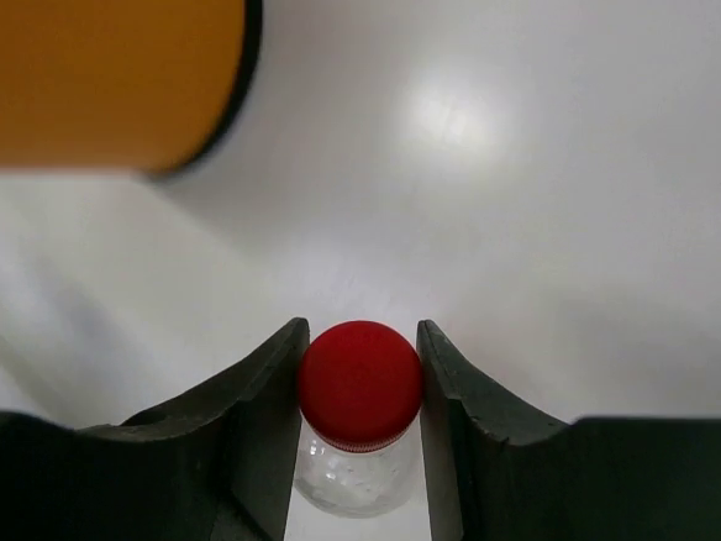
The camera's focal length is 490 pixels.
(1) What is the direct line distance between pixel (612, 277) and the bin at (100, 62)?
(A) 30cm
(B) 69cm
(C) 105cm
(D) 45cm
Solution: A
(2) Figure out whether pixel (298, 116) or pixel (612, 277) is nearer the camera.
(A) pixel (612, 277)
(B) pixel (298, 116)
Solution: A
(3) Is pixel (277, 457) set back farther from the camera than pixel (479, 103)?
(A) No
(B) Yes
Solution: A
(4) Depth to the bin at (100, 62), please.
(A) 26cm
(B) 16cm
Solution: A
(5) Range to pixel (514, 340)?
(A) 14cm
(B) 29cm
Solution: B
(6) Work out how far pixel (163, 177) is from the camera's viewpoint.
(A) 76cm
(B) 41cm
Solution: B
